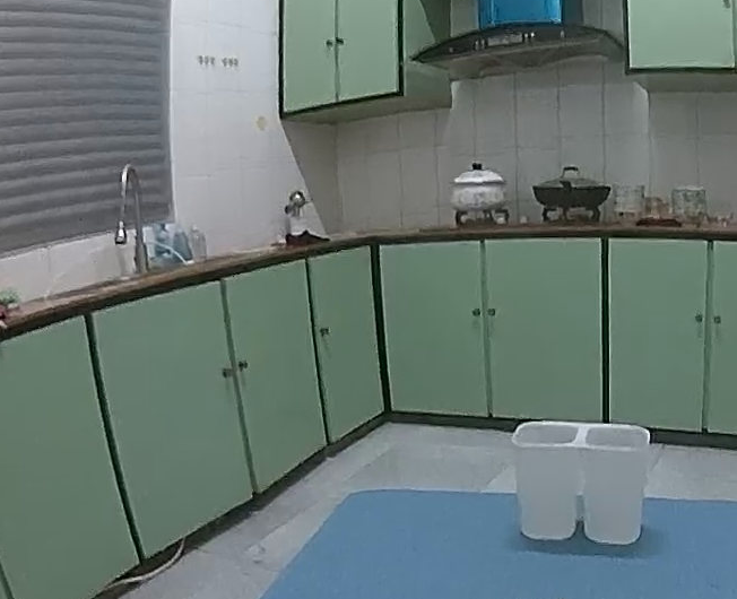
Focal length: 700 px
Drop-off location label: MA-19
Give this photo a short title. Kitchen with green cabinets
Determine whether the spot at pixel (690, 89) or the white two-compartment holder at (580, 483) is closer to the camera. the white two-compartment holder at (580, 483)
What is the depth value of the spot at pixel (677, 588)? 0.60 metres
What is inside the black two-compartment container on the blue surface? The container is actually white, and nothing is visible inside.
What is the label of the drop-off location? The drop-off location is labelled MA-19.
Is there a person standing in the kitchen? No, nobody is visible.
